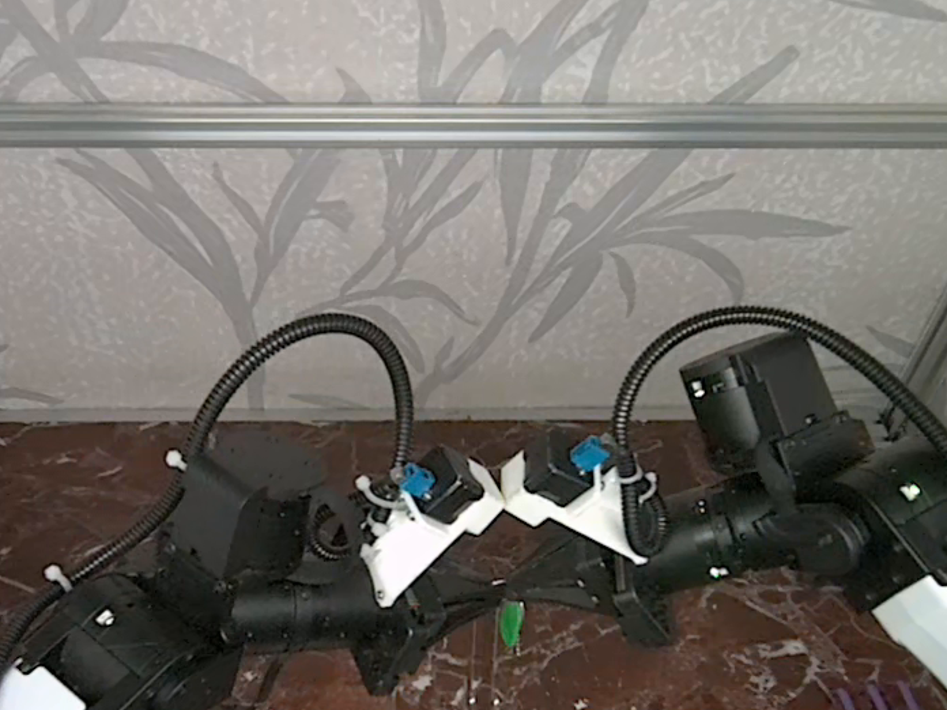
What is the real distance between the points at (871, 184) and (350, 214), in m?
0.55
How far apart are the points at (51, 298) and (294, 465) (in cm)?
74.3
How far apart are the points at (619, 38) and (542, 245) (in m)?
0.23
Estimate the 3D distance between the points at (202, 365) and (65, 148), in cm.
30.7
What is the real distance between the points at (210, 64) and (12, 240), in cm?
30.5
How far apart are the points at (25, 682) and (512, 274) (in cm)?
80.7
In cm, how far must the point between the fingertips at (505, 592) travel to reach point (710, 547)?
14.2
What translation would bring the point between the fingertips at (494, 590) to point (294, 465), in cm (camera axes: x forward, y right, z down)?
-13.4, -11.8, -7.6
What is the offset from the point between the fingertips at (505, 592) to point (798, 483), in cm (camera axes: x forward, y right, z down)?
-13.5, 13.5, -6.8
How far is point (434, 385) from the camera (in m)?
1.25
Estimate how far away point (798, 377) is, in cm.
52.7
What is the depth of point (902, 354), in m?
1.21
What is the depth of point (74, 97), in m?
0.96
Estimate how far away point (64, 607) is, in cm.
49.4
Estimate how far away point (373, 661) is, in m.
0.59
